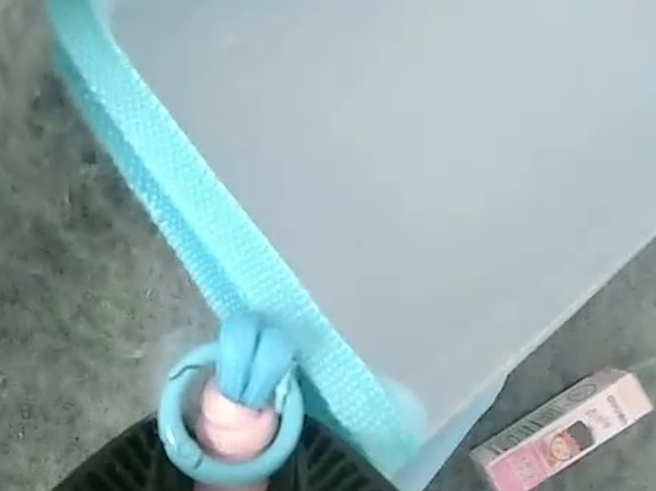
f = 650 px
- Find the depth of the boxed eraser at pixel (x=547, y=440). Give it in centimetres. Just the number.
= 21.7
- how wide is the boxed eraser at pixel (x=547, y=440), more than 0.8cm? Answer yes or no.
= Yes
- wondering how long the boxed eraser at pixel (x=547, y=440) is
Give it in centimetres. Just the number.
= 6.0
